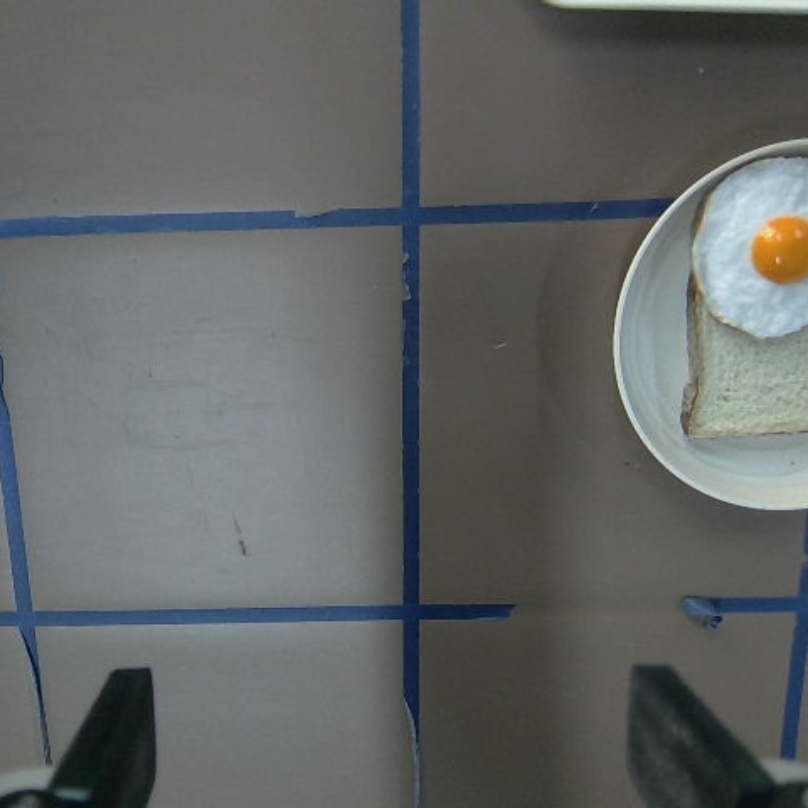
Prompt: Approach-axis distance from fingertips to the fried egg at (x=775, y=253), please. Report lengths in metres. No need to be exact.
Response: 0.25m ahead.

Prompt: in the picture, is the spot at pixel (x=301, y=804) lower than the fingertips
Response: Yes.

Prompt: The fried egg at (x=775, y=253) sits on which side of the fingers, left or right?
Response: Should be right.

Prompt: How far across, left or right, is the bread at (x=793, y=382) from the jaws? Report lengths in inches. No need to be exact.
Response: 10in right, roughly.

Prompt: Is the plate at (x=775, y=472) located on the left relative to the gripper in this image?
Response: no

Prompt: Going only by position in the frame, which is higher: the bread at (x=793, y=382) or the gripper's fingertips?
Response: The bread at (x=793, y=382) is higher in the frame.

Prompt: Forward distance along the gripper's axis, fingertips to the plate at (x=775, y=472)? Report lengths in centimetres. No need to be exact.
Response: About 29cm, forward only.

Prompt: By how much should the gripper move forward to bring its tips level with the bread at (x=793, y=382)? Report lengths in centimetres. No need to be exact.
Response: Approx. 28cm.

